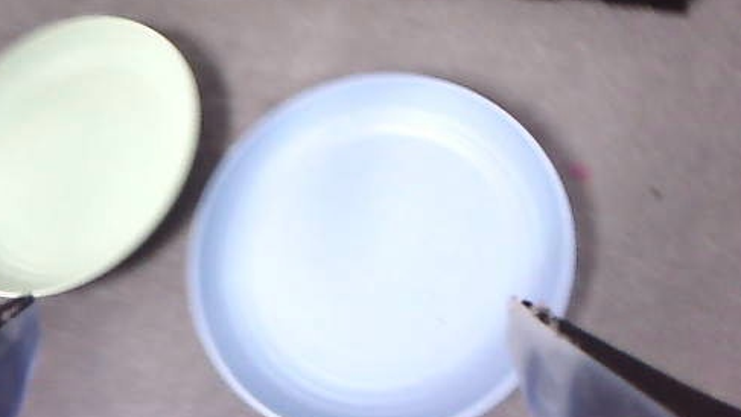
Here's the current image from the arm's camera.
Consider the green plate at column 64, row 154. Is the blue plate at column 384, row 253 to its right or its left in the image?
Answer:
Right
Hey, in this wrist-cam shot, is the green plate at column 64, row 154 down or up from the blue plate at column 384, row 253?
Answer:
Up
